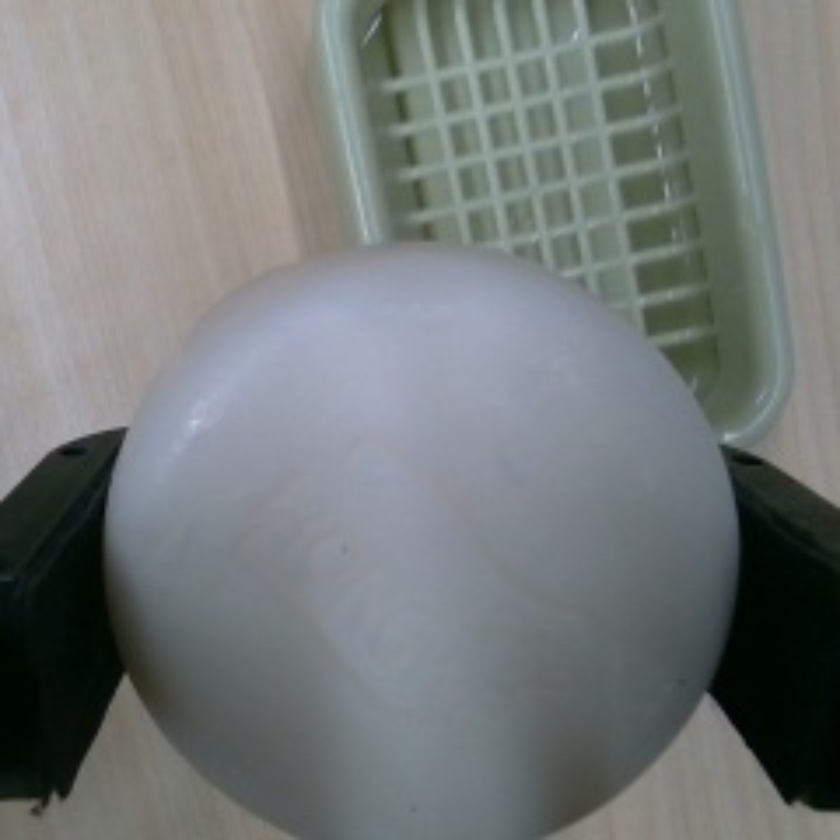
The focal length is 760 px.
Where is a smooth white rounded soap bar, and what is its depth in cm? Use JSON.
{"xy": [421, 537], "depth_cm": 6.5}
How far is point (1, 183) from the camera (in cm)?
18.5
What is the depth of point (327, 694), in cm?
6.8
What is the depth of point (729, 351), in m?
0.166
